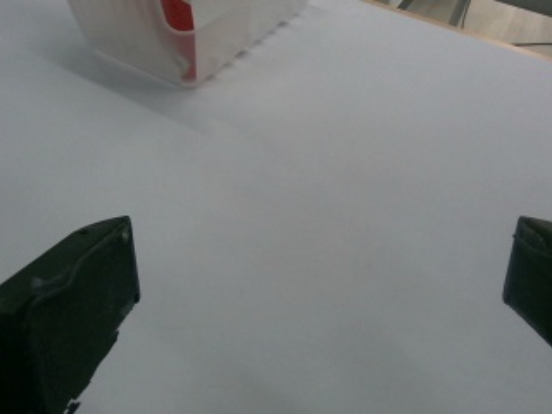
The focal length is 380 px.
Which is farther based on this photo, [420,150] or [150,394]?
[420,150]

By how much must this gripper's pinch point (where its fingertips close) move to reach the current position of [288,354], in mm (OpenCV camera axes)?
(-6, 66, 71)

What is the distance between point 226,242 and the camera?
22.1cm

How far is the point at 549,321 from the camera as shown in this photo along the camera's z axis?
0.073 metres

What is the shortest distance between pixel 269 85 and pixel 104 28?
0.140 metres

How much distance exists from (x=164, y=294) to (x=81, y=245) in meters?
0.134

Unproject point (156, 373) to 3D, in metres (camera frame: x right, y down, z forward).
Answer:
(-0.055, 0.077, 0.175)

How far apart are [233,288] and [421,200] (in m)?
0.137

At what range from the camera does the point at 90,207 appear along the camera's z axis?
0.761 feet

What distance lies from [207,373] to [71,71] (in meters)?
0.276

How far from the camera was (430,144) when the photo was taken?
0.284 metres

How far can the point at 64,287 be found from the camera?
6.4 centimetres

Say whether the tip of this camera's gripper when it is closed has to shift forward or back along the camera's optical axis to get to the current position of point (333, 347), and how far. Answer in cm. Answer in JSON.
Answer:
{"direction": "forward", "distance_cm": 7.4}

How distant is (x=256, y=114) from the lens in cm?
29.5

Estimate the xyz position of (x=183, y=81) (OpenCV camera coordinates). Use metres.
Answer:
(-0.074, -0.101, 0.304)

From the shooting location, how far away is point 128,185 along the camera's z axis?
0.803 feet

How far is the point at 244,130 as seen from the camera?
283 millimetres

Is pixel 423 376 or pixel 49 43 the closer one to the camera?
pixel 423 376

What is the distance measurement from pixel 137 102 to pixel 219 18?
0.091 m

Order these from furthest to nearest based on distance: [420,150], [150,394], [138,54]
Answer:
[138,54] > [420,150] > [150,394]

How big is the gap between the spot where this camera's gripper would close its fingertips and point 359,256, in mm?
116

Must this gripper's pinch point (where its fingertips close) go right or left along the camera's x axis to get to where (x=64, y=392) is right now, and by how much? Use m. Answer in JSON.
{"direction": "left", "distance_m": 0.048}

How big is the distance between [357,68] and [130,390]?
0.309 meters

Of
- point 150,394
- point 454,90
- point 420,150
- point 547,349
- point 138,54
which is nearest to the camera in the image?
point 150,394

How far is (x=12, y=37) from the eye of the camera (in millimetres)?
346

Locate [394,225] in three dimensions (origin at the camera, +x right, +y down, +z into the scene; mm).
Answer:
(75, 11, 234)

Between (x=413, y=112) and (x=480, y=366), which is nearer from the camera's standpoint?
(x=480, y=366)
